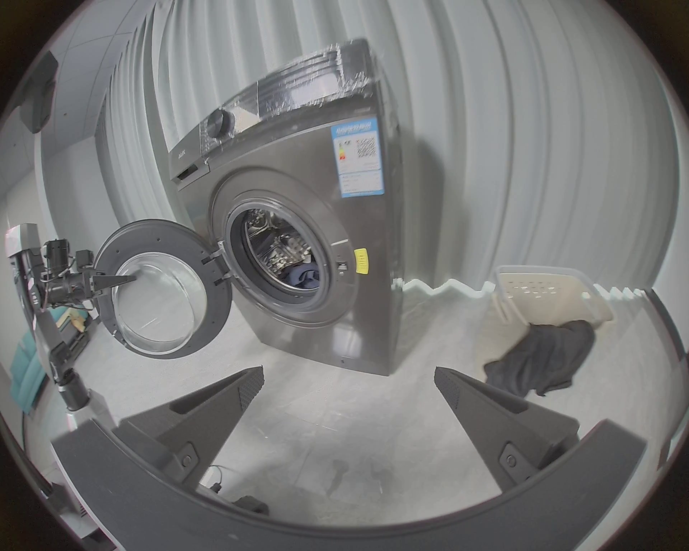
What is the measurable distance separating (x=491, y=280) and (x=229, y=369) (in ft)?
4.57

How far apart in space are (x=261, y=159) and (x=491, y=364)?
2.389 ft

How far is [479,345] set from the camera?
1.822 ft

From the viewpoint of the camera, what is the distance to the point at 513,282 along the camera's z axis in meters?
0.48

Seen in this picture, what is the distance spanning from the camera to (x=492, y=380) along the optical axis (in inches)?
14.54

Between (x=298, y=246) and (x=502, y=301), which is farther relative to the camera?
(x=298, y=246)

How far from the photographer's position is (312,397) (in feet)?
1.95

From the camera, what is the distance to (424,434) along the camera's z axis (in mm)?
431

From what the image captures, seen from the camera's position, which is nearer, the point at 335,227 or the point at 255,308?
the point at 335,227

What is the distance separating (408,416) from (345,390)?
0.767ft

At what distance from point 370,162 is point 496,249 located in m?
0.89

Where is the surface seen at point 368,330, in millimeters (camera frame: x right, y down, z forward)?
(62, 144, 474)

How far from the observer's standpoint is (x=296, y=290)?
1.966 ft

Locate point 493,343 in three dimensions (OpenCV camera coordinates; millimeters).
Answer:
(438, 204, 442)

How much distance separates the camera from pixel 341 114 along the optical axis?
0.699ft

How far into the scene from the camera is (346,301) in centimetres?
44.1

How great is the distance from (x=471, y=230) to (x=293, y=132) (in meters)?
0.86

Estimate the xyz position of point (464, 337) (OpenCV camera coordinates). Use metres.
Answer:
(0.504, 0.266, 0.685)

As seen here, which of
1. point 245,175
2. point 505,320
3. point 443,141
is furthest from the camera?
point 443,141

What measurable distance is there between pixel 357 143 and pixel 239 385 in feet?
0.98

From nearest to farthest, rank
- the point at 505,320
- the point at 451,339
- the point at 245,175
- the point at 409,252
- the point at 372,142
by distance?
the point at 372,142
the point at 245,175
the point at 505,320
the point at 451,339
the point at 409,252

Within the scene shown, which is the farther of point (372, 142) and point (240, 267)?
point (240, 267)

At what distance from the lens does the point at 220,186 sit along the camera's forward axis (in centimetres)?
36.6
